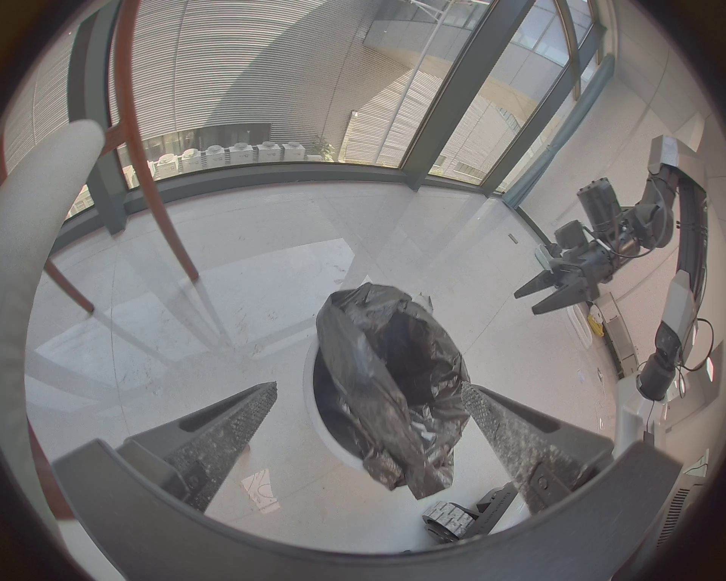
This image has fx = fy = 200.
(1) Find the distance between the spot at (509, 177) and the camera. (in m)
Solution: 2.03 metres.
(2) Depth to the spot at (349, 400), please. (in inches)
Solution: 7 inches.
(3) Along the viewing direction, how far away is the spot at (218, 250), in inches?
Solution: 19 inches.
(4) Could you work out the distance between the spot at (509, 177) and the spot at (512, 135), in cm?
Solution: 80 centimetres.
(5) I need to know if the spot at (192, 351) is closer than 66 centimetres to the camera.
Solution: Yes.
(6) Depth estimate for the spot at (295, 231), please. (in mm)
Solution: 619 millimetres.
